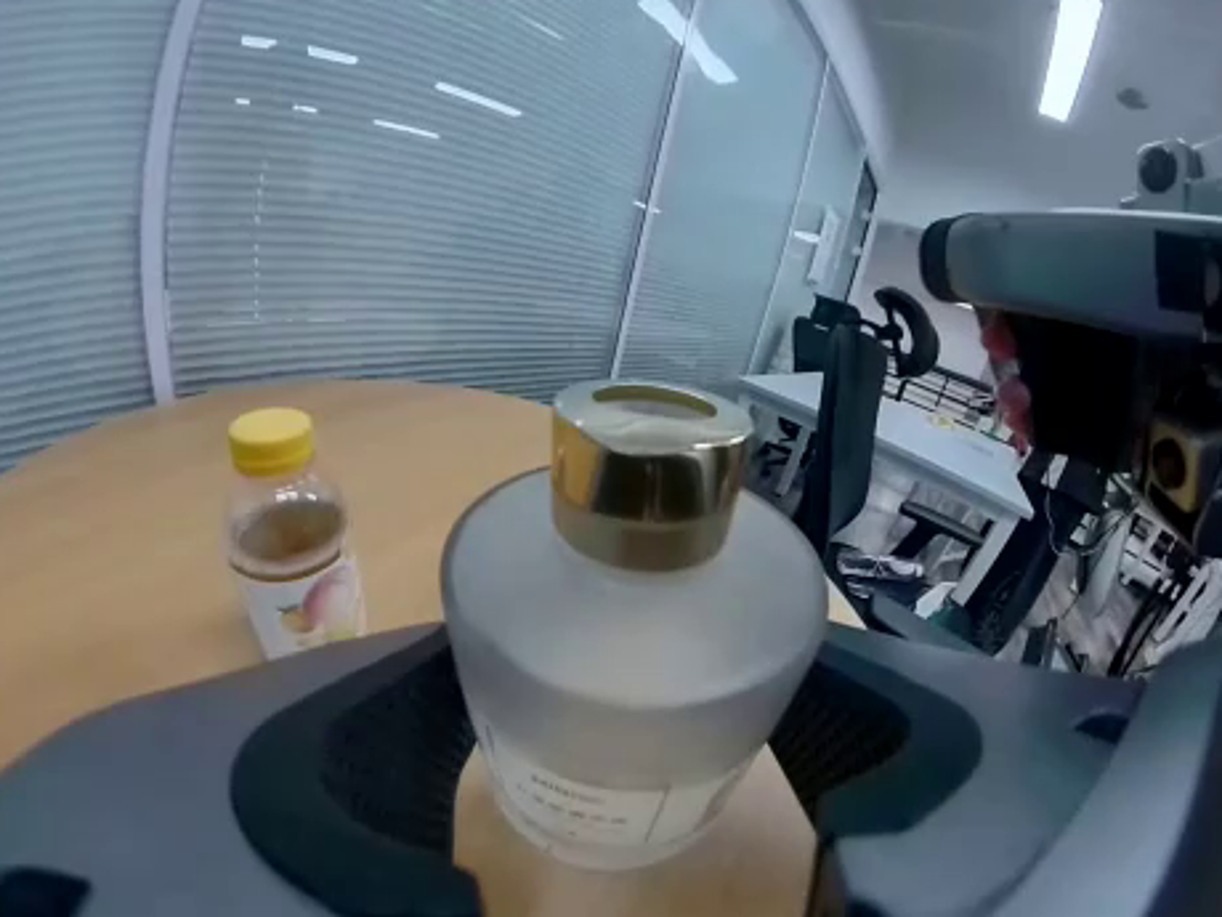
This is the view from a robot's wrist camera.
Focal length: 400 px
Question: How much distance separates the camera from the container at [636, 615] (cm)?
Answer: 5.3

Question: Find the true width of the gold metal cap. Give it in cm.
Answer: 2.5

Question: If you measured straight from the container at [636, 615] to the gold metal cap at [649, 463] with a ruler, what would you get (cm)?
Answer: 2.3

